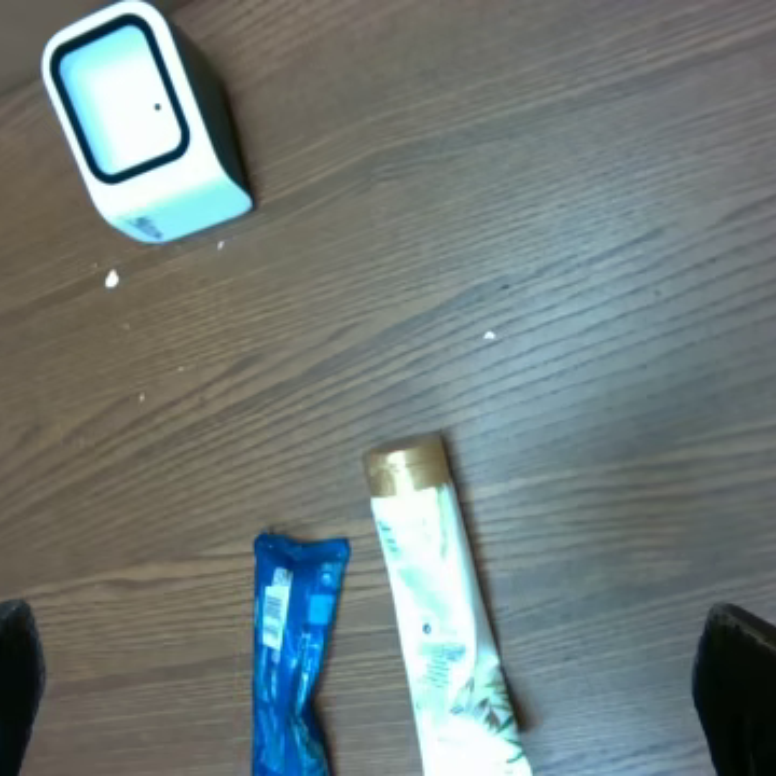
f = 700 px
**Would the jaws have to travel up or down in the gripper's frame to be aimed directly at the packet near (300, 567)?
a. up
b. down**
b.

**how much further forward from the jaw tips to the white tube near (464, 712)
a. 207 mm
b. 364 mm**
a.

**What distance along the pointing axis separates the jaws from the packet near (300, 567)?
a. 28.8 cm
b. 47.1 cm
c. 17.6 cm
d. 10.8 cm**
a.

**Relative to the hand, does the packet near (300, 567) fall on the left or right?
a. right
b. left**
b.

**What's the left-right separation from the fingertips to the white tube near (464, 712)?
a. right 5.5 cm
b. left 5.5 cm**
a.

